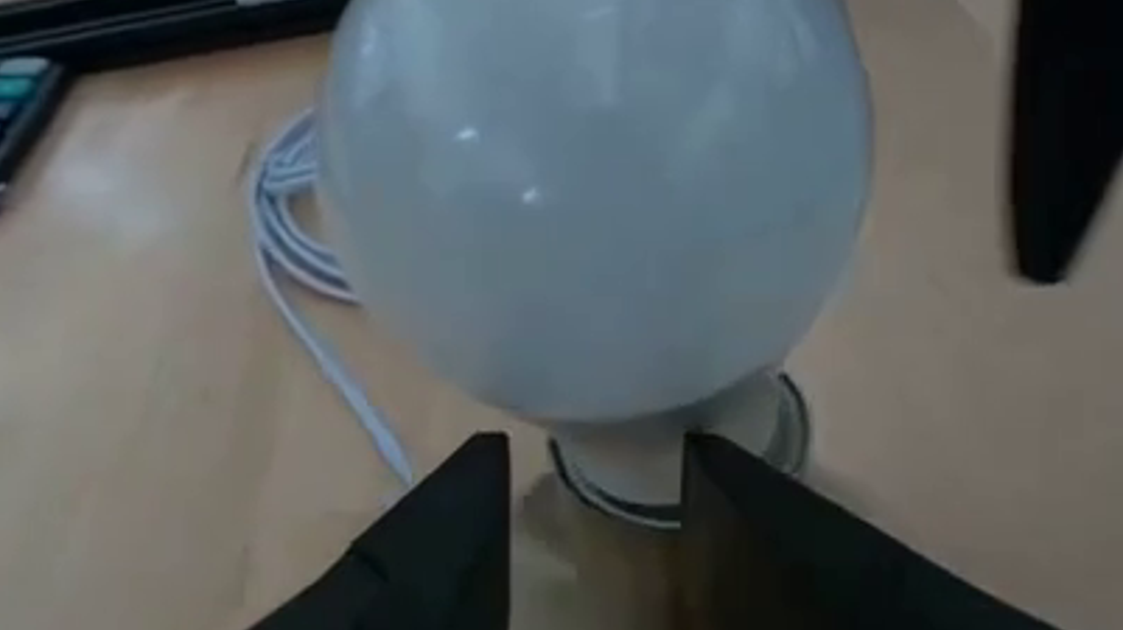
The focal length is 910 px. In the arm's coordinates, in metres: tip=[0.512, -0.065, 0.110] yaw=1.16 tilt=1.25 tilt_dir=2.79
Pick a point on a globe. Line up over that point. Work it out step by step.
Globe: pixel (583, 135)
Going straight down, the gripper lands at: (591, 469)
Offset right in the image ≈ 0.004 m
Offset up in the image ≈ -0.005 m, ignoring height (the point only appears above the landing spot because of the viewpoint)
Image right, in the arm's axes = (cos(yaw), sin(yaw)) = (cos(1.16), sin(1.16)) = (0.399, 0.917)
Image up, in the arm's axes = (-sin(yaw), cos(yaw)) = (-0.917, 0.399)
Move = offset right · image right + offset up · image up = 0.004 · (0.399, 0.917) + (-0.005) · (-0.917, 0.399) = (0.006, 0.002) m
New position = tip + move = (0.512, -0.065) + (0.006, 0.002) = (0.518, -0.063) m
Distance to move = √(0.006² + 0.002²) = 0.006 m
Lined up before moving (within 0.02 m)? 0.006 < 0.02, so yes
